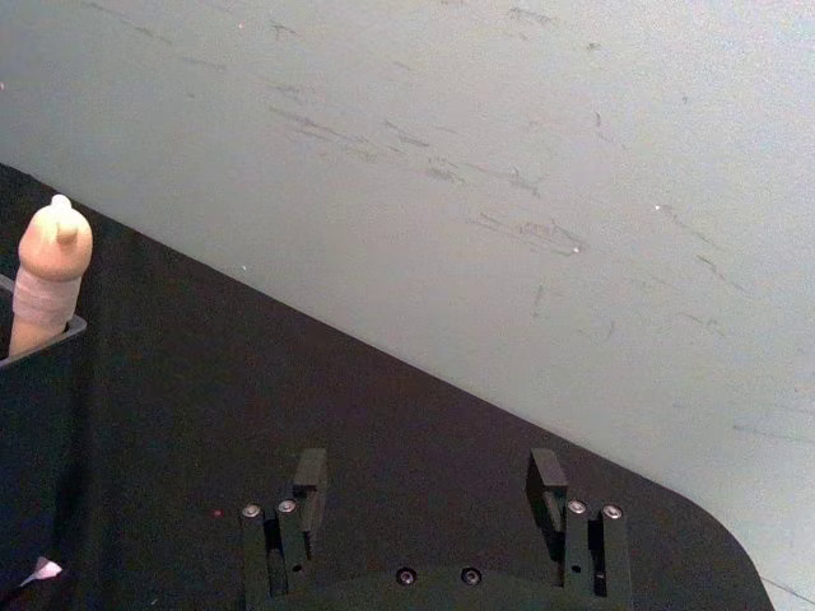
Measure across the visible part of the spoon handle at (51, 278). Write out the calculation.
Physical span ≈ 4.6 cm
Edges: (44, 344), (61, 195)
Apparent span = √((61 − 44)² + (344 − 195)²) = 150 px
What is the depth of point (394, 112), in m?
0.385
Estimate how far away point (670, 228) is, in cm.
35.9
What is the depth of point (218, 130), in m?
0.430
